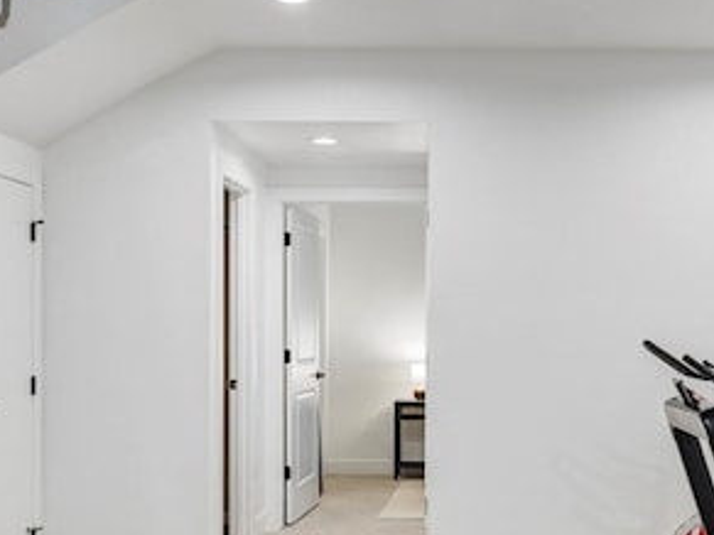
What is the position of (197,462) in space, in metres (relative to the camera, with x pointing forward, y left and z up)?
(5.39, 0.76, -0.93)

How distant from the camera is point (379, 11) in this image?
4802mm

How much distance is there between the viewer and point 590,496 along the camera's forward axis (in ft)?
17.1

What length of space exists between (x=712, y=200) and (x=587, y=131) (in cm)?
68

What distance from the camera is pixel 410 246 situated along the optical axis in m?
9.36

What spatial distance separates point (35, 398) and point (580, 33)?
305cm

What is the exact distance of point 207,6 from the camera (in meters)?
4.80

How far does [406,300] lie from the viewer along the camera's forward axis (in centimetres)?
931

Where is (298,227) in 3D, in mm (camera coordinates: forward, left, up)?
(7246, 367, 252)

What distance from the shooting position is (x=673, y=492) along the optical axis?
516cm

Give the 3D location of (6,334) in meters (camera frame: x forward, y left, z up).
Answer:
(5.19, 1.57, -0.31)

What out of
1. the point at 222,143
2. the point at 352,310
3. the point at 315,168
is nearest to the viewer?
the point at 222,143

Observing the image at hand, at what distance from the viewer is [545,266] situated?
5.33 m

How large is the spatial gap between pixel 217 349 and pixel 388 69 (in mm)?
1593

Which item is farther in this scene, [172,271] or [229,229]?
[229,229]

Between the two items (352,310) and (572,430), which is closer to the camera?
(572,430)

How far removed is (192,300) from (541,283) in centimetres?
167

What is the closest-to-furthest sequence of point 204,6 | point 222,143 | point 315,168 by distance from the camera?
point 204,6, point 222,143, point 315,168

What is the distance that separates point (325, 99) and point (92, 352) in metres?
1.65

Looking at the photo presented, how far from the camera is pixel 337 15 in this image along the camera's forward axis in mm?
4896

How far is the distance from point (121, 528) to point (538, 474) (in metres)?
2.02

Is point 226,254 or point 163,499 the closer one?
point 163,499

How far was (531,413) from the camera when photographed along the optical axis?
5284 mm
